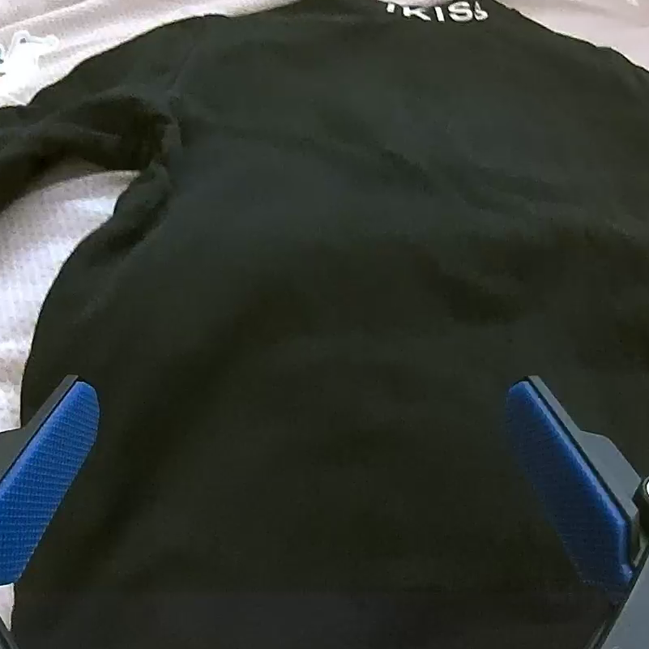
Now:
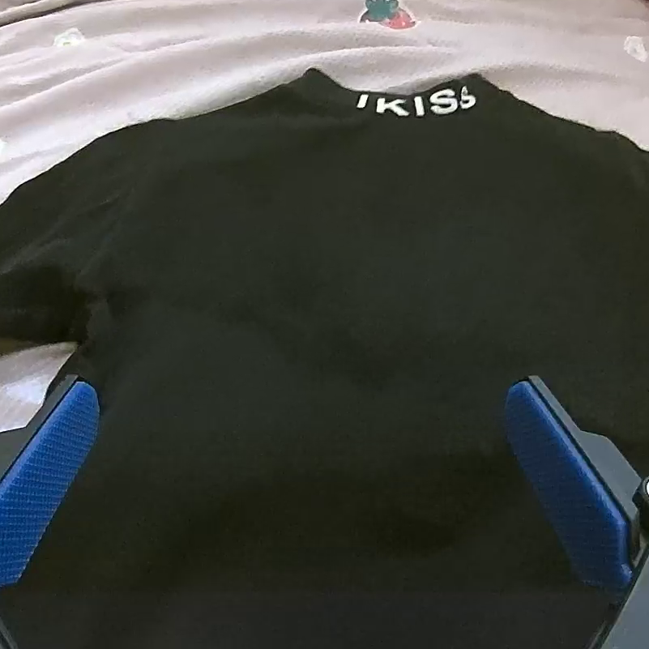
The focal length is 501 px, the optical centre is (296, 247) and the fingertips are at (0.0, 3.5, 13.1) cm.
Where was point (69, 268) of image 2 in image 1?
[143, 100]
